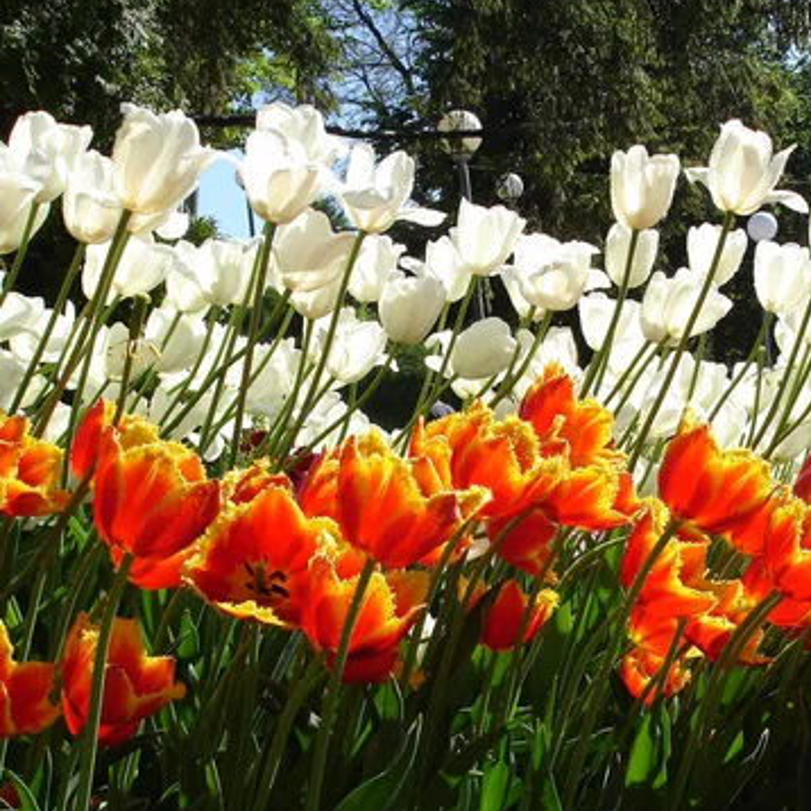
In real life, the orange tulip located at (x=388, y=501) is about 4 in long.
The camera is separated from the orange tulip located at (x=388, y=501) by 42 in.
